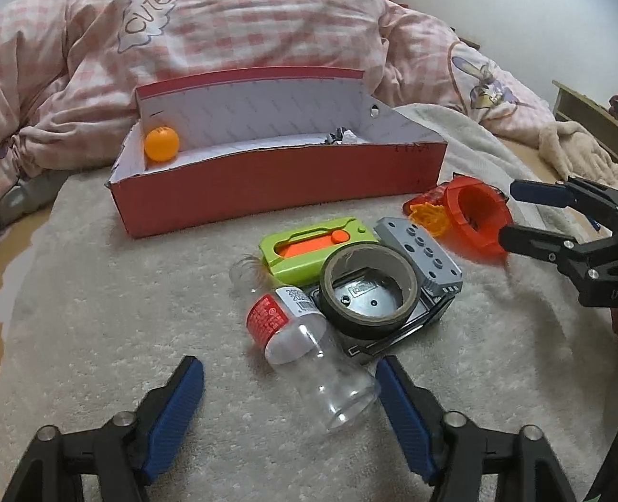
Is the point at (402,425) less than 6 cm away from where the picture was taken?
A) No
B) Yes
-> A)
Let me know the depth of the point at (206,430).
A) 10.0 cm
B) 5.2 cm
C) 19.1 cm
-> A)
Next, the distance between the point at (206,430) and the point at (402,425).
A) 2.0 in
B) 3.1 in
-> B)
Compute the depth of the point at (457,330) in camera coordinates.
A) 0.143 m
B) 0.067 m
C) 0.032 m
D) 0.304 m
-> A)
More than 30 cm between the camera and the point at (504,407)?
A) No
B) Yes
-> A)
